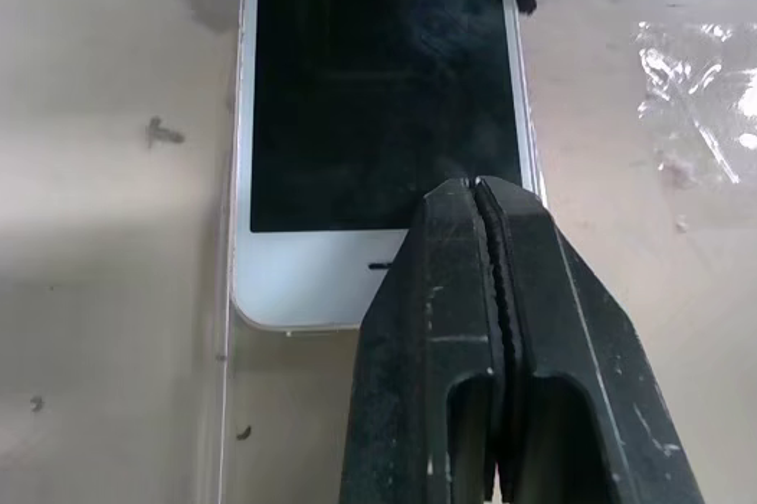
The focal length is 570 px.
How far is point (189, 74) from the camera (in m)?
0.11
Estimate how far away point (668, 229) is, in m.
0.11
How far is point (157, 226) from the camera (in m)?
0.09
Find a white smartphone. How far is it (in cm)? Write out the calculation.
Position in the image: (382, 69)
Edge pixels: (239, 78), (523, 78)
Apparent size = 523 - 239 = 284 px
True size ≈ 5.4 cm
Distance from the camera = focal length × true size / apparent size = 570 × 5.4 / 284 = 10.8 cm
